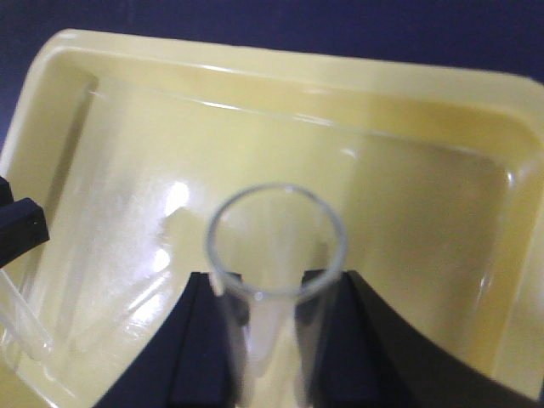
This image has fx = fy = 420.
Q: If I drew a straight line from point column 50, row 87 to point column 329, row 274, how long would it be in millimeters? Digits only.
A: 273
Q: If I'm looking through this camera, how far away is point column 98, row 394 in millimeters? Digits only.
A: 258
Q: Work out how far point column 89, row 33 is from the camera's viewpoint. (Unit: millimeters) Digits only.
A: 274
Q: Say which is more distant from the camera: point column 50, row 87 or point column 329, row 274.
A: point column 50, row 87
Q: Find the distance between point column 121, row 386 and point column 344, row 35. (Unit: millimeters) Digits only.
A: 197
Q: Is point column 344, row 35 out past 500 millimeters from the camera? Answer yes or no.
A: No.
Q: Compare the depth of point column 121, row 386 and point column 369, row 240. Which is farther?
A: point column 369, row 240
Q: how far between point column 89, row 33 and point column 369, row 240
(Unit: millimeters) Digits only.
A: 218
